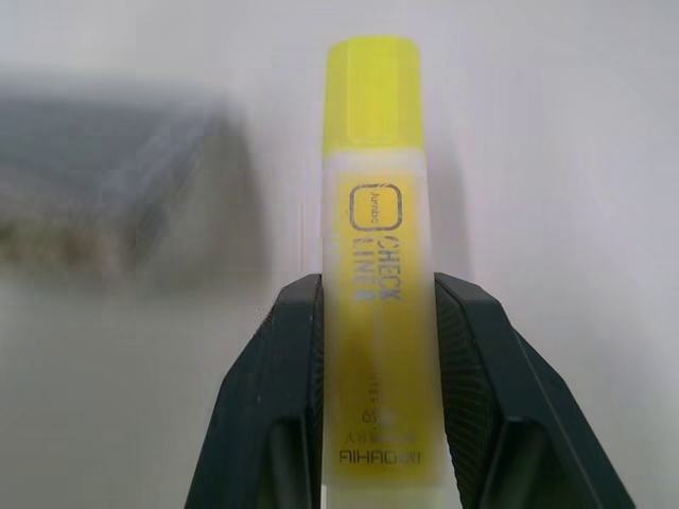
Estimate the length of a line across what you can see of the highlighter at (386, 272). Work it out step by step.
Real size ≈ 2.3 cm
Edges: (323, 272), (432, 272)
Size in the image = 432 - 323 = 109 px
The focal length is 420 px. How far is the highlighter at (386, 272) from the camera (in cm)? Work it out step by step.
Depth = focal length · real size / size in the image = 420 · 2.3 / 109 = 8.9 cm
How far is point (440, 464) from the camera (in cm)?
7.7
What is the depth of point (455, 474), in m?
0.074
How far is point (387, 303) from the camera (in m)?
0.084
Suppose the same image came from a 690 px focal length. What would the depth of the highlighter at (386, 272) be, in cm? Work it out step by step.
Depth = focal length · real size / size in the image = 690 · 2.3 / 109 = 14.6 cm
